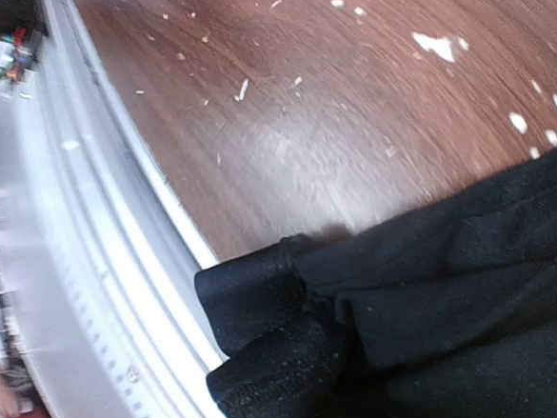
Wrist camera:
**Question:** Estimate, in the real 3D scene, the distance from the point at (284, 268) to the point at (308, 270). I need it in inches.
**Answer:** 0.3in

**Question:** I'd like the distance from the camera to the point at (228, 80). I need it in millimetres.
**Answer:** 110mm

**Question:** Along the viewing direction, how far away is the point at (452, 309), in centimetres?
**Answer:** 6.3cm

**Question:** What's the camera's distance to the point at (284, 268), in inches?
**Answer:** 3.5in

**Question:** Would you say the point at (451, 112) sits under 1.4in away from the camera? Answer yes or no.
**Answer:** No

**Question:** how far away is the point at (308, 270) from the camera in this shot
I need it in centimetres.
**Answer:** 8.6cm

